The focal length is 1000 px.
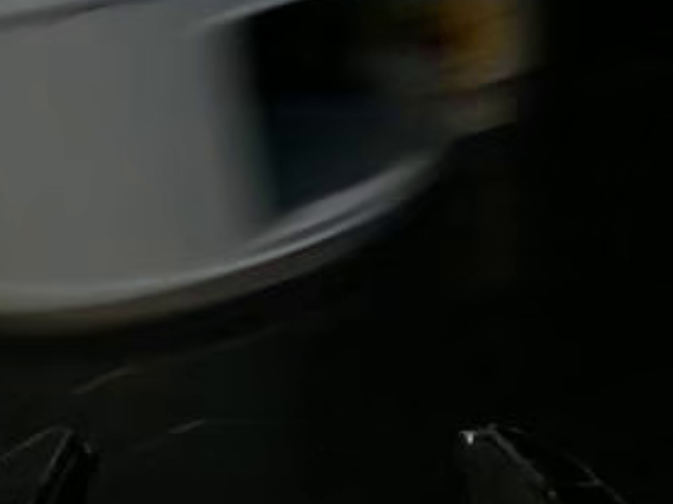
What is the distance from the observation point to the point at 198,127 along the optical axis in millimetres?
315

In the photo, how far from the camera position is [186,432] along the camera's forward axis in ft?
0.866

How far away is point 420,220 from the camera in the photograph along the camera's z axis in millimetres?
386

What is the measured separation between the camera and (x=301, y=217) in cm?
35.1

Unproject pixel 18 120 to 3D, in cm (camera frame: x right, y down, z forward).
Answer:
(-10.1, -4.2, 30.8)

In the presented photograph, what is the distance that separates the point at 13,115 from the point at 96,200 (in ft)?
0.122

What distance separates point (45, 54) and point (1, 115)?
0.026 meters

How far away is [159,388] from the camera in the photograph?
288mm

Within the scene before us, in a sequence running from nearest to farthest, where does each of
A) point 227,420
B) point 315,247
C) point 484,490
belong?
point 484,490
point 227,420
point 315,247

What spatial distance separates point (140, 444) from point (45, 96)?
11.6 cm

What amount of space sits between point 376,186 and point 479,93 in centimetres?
10.5

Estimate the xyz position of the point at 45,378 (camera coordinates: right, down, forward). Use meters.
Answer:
(-0.092, 0.039, 0.301)

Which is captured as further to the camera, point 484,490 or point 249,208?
point 249,208

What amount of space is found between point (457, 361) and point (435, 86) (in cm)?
20.5

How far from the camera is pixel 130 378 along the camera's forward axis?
0.970ft

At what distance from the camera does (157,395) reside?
0.934ft

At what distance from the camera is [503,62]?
0.458m

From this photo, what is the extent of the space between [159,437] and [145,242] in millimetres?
82

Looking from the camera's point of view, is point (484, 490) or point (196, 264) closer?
point (484, 490)

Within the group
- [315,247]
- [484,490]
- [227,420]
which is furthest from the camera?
[315,247]

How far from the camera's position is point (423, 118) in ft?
1.518

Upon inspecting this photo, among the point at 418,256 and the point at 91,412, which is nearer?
the point at 91,412

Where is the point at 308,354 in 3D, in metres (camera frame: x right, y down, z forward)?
(-0.009, 0.031, 0.297)
